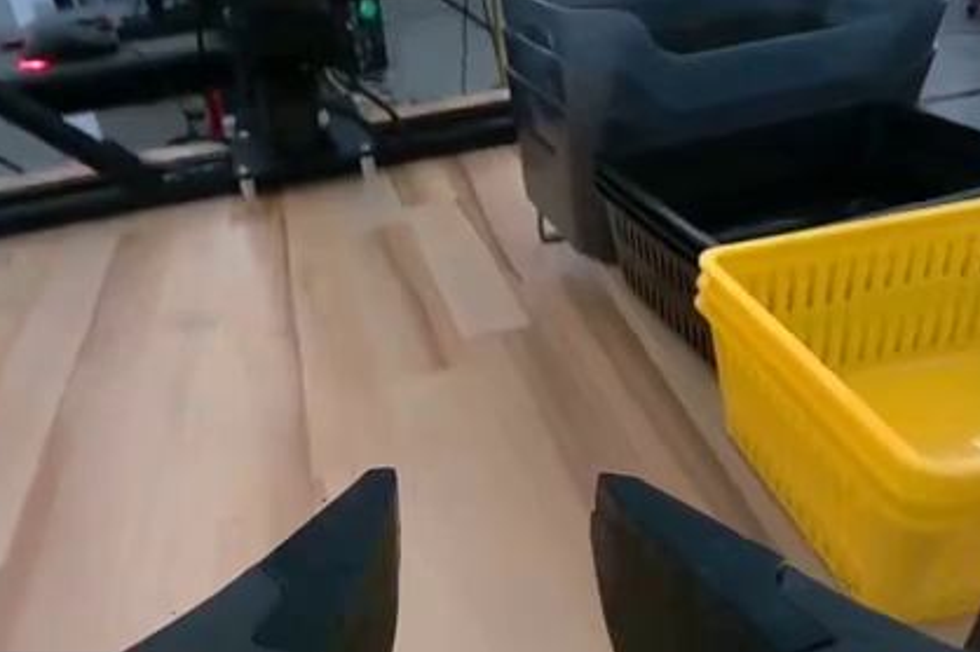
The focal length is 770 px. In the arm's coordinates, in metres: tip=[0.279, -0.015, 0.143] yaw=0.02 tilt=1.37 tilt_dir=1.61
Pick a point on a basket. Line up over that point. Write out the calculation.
Basket: at (915, 324)
Spot straight below the gripper: below the picture
Gap right in the picture ≈ 0.160 m
Gap up in the picture ≈ 0.162 m
Picture right, in the arm's axes = (cos(yaw), sin(yaw)) = (cos(0.02), sin(0.02)) = (1.000, 0.020)
Picture up, in the arm's axes = (-sin(yaw), cos(yaw)) = (-0.020, 1.000)
Move = gap right × picture right + gap up × picture up = 0.160 × (1.000, 0.020) + 0.162 × (-0.020, 1.000) = (0.157, 0.165) m
New position = tip + move = (0.279, -0.015) + (0.157, 0.165) = (0.436, 0.150) m
Distance to move = √(0.157² + 0.165²) = 0.228 m
Lined up already (within 0.02 m)? 0.228 ≥ 0.02, so no
